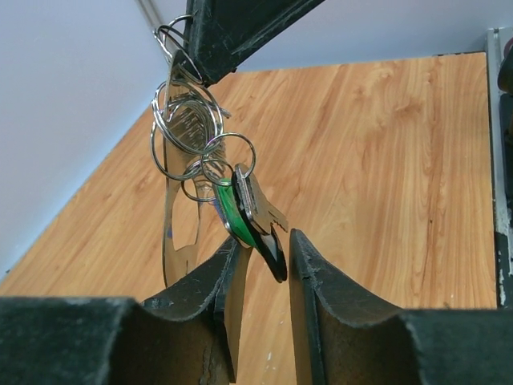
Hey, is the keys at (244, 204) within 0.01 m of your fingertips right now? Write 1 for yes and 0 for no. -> 0
